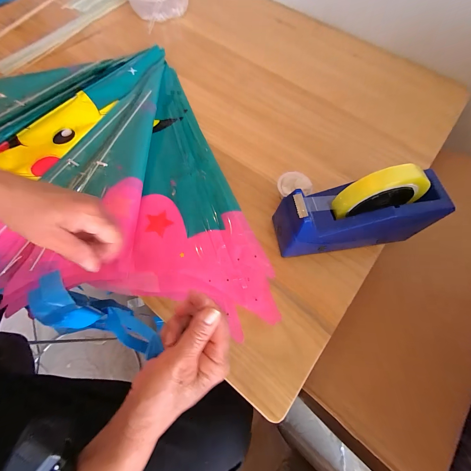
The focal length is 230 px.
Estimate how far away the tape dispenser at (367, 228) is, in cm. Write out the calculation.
Opposite edges: (273, 227), (452, 201)
True span ≈ 23.7 cm
Apparent span = √((452 - 273)² + (227 - 201)²) = 181 px
Distance from the camera = focal length · true span / apparent span = 230 · 23.7 / 181 = 30.1 cm
